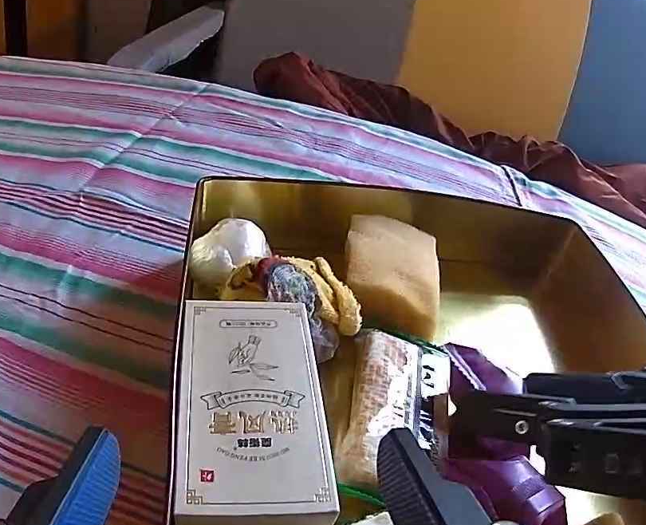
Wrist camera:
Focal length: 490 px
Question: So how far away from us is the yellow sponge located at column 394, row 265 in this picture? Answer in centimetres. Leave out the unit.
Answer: 27.0

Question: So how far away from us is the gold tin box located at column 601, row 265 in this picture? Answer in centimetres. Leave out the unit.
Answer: 30.2

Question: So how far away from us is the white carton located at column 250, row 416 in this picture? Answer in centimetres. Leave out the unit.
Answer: 15.7

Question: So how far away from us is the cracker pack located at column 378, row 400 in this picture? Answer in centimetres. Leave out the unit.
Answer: 20.5

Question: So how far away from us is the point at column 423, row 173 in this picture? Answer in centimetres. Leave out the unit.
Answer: 45.0

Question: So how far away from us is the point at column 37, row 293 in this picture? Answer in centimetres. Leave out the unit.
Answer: 24.4

